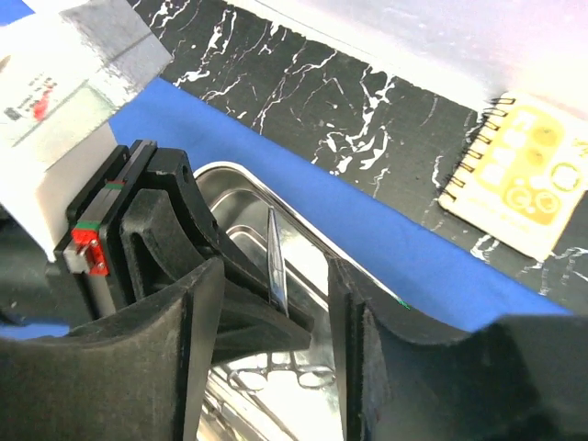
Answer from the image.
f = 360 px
How far is the spot at [196, 347] from me, looking through this camera?
(A) 3 centimetres (B) 6 centimetres (C) 10 centimetres
Answer:
C
How far is the spot at [389, 345] from me, looking through this camera?
(A) 6 centimetres (B) 3 centimetres (C) 1 centimetre
Answer:
A
How far is the spot at [510, 195] from me, looking through this camera?
(A) 26 centimetres (B) 12 centimetres
Answer:
A
How far is the spot at [367, 326] from me, looking through this camera?
(A) 8 centimetres (B) 12 centimetres
Answer:
A
